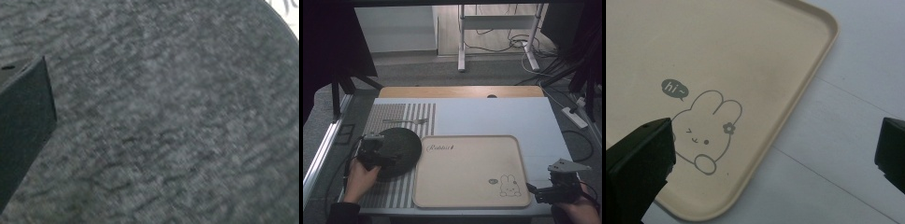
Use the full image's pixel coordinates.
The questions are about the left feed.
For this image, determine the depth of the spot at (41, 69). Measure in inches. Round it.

3

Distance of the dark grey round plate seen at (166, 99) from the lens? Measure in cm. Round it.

16

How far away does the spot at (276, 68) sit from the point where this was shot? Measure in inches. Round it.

6

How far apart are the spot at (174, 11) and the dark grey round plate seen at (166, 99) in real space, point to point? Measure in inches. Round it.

2

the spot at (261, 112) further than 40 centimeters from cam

no

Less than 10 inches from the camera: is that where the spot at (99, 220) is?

yes

